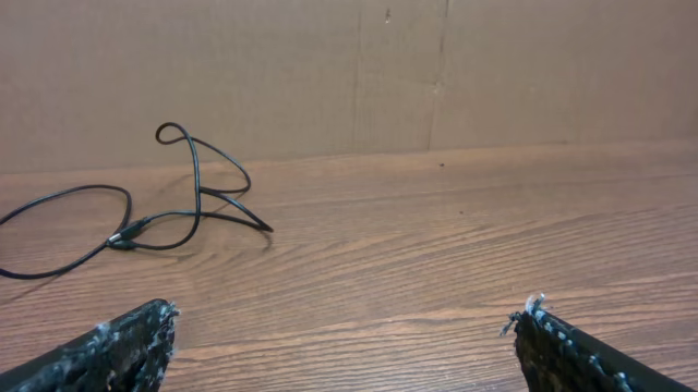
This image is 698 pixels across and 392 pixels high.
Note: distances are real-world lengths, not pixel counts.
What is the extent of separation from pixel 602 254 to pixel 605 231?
58 mm

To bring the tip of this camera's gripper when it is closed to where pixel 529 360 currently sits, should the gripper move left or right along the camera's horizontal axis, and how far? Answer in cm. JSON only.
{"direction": "right", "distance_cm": 4.7}

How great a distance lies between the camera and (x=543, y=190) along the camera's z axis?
1.786 ft

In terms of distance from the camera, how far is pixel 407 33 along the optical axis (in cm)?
57.1

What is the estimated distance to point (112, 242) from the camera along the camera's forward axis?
1.274 feet

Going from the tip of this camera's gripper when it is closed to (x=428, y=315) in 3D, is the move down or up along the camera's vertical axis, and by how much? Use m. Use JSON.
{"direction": "down", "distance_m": 0.074}

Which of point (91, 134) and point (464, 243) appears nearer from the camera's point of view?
point (464, 243)

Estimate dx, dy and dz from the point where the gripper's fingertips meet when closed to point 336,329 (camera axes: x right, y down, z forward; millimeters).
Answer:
(-11, 81, 210)

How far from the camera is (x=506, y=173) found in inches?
23.31

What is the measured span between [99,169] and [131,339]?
608 mm

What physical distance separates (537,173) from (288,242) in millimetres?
439

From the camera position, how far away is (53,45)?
0.483 m

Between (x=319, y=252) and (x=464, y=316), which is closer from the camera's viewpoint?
(x=464, y=316)

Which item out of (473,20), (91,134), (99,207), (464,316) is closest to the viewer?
(464,316)

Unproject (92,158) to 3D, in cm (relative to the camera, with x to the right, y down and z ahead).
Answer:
(-41.2, -6.2, 56.0)

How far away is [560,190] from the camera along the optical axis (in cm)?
54.6

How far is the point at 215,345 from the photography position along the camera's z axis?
0.944 feet

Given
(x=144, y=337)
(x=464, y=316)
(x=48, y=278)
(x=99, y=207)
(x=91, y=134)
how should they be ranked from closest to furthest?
(x=144, y=337) → (x=464, y=316) → (x=48, y=278) → (x=99, y=207) → (x=91, y=134)

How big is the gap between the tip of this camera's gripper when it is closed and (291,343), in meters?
0.220

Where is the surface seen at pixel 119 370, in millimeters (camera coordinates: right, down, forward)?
(-49, 37, 74)

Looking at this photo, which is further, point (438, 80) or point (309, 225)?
point (438, 80)

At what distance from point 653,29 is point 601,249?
0.525 m

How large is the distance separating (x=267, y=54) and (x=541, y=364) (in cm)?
55.6

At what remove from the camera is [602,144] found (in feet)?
2.404

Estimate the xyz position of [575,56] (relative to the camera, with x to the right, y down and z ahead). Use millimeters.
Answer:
(418, -262, 651)

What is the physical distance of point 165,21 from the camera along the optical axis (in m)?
0.496

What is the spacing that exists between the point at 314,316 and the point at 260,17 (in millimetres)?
434
